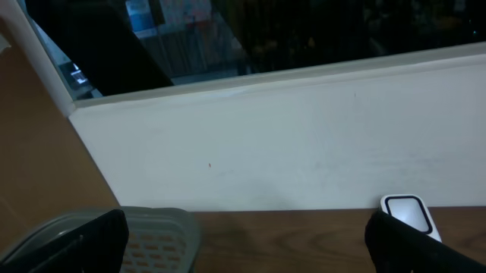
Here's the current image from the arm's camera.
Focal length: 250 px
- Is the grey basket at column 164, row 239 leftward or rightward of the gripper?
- Left.
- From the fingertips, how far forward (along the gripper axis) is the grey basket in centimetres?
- Approx. 20.1 centimetres.
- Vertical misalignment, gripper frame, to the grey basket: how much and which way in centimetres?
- 23.9 centimetres down.
